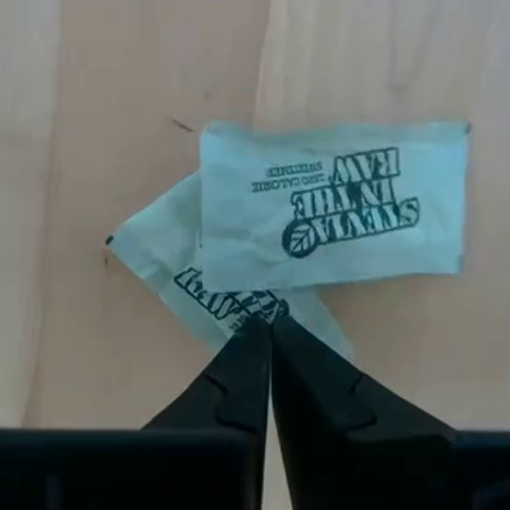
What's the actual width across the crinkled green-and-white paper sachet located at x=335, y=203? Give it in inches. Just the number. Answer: 1.4
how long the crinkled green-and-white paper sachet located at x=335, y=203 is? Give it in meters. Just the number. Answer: 0.060
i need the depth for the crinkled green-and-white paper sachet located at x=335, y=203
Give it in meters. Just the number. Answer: 0.104
